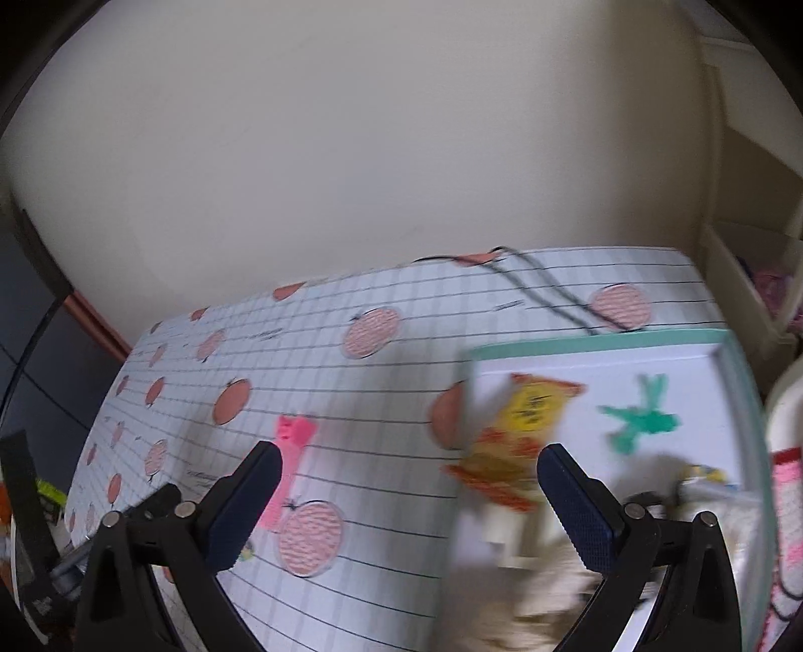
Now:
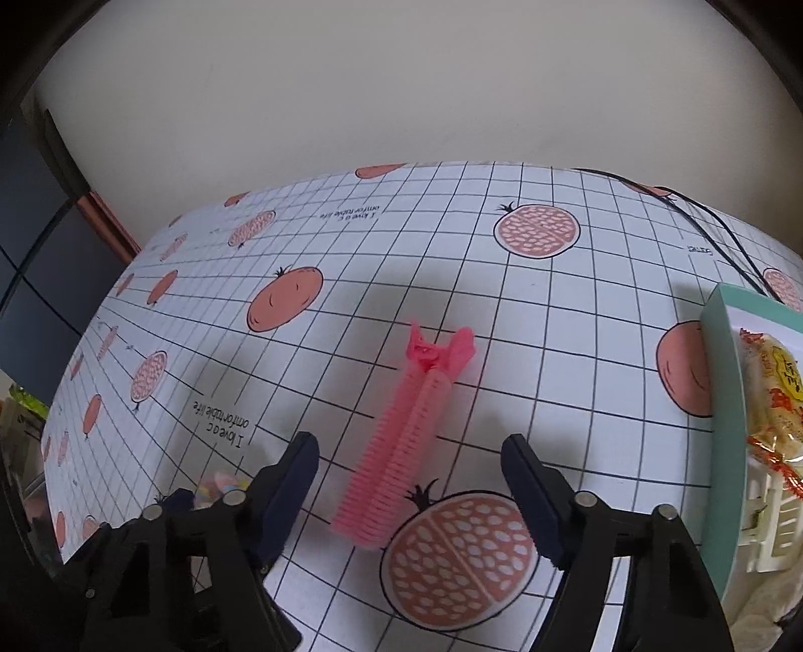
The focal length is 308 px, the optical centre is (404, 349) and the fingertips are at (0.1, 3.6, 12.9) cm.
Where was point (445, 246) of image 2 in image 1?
[314, 358]
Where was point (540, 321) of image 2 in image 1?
[355, 402]
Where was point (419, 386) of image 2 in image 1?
[281, 450]
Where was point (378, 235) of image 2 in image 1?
[280, 353]
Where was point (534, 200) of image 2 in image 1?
[375, 305]
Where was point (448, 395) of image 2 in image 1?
[297, 452]
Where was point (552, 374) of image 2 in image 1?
[356, 435]
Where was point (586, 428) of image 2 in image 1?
[371, 463]
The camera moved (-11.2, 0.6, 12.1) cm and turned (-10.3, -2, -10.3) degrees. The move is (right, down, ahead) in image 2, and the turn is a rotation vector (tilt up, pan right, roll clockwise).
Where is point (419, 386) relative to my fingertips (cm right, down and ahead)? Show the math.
Same point in image 1: (281, 450)
Lens distortion: too large to triangulate
Estimated depth ≈ 13.0 cm
Right of the camera = (x − centre x) × depth ÷ focal length = (419 − 404) × 13.0 ÷ 308 = 0.6 cm
Down from the camera = (y − centre y) × depth ÷ focal length = (386 − 349) × 13.0 ÷ 308 = 1.6 cm
From the fingertips = (right, down, depth) − fingertips = (0.6, 1.6, 13.0) − (0.1, 3.6, 12.9) = (0.5, -2.0, 0.1) cm
Between the fingers? no
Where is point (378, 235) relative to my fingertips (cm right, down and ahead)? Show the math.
Same point in image 1: (280, 353)
Lens distortion: too large to triangulate
Estimated depth ≈ 23.6 cm
Right of the camera ≈ -2.1 cm
Down from the camera ≈ -9.2 cm
From the fingertips = (right, down, depth) − fingertips = (-2.1, -9.2, 23.6) − (0.1, 3.6, 12.9) = (-2.2, -12.8, 10.7) cm
Between the fingers? no
